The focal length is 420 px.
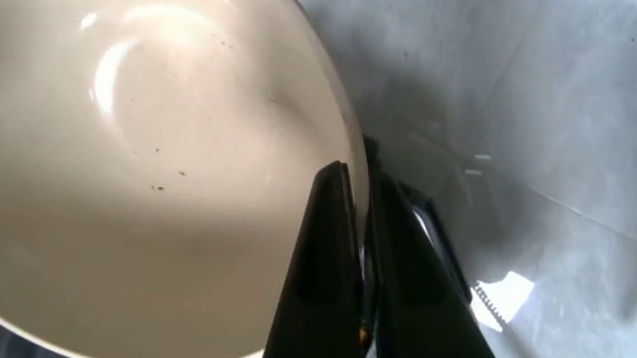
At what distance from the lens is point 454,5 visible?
22.02 inches

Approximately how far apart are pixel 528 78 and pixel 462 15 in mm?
122

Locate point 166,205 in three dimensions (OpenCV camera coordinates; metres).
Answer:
(-0.066, 0.011, 0.180)

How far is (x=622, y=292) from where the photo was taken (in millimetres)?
566

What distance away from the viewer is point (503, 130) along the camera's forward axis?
57.6 centimetres

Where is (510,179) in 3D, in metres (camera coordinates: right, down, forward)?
(0.276, 0.001, 0.587)

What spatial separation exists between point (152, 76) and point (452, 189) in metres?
0.526

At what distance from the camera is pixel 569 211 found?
569 mm

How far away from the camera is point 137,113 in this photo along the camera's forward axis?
0.176 meters

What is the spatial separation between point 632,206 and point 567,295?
0.152m

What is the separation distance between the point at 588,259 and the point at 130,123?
623 millimetres

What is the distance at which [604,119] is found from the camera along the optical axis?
0.532 m

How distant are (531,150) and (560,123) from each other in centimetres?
4.9

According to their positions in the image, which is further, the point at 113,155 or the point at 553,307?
the point at 553,307

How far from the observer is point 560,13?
521 mm

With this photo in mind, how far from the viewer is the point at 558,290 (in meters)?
0.592

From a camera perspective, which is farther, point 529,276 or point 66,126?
point 529,276

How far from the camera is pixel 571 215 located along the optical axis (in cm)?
56.9

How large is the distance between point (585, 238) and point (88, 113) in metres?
0.623

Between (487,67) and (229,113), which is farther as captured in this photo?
(487,67)

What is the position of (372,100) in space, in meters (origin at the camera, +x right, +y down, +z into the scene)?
(0.082, -0.118, 0.628)
